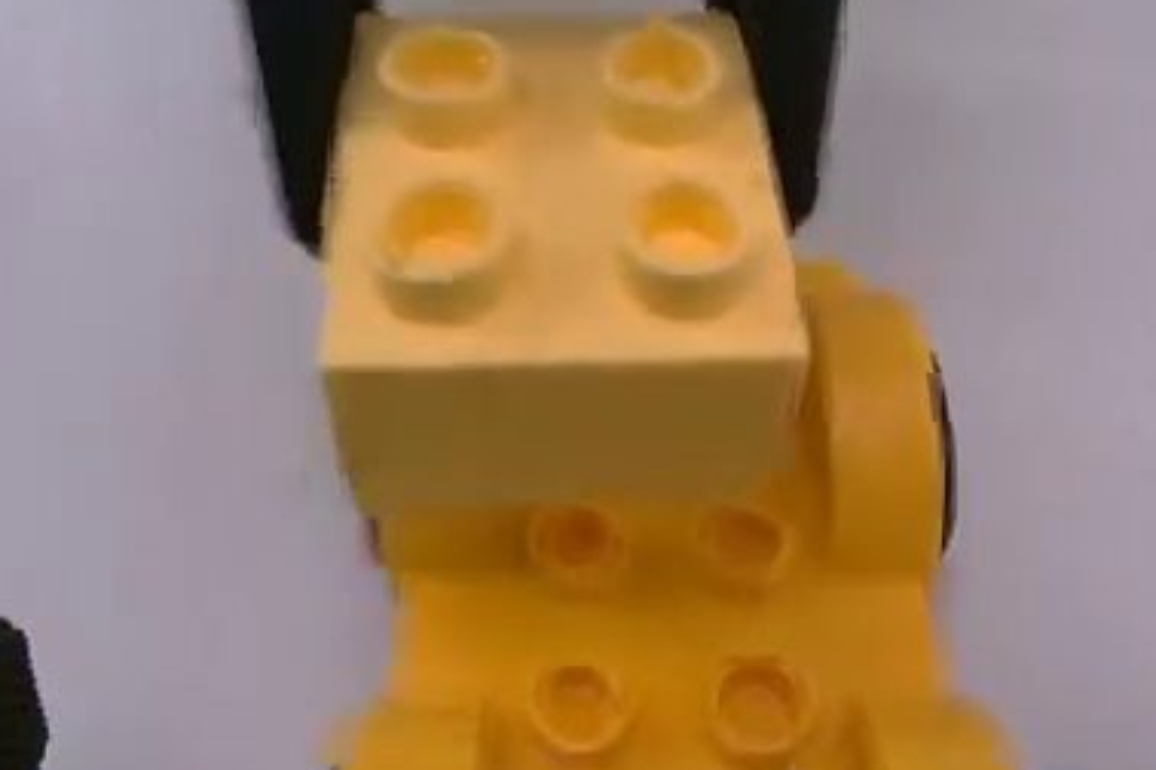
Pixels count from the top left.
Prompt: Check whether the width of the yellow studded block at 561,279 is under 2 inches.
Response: Yes

